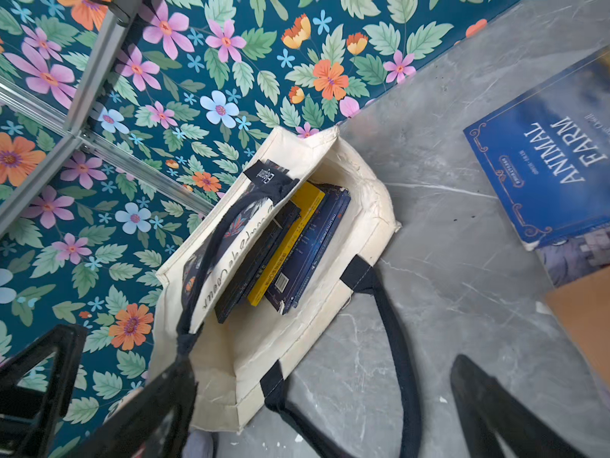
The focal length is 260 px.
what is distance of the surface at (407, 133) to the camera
About 40.0 centimetres.

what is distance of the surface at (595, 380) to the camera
About 17.2 centimetres.

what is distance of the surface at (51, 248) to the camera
About 62.8 centimetres.

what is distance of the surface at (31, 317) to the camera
About 58.8 centimetres.

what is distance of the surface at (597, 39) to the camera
About 26.1 centimetres.

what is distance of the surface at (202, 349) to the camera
About 38.2 centimetres.

